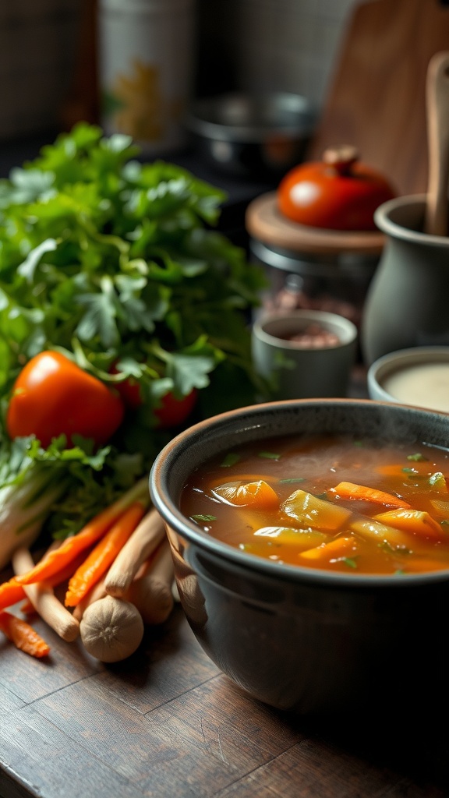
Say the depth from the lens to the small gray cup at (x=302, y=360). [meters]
Approximately 0.973 m
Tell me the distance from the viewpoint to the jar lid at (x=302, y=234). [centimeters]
Approximately 107.0 cm
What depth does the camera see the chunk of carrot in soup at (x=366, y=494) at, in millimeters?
Approximately 771 mm
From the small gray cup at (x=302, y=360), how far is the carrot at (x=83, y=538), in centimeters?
Approximately 21.9 cm
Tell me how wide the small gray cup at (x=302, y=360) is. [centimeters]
Approximately 7.4 cm
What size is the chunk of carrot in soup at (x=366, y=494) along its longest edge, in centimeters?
Approximately 4.5 cm
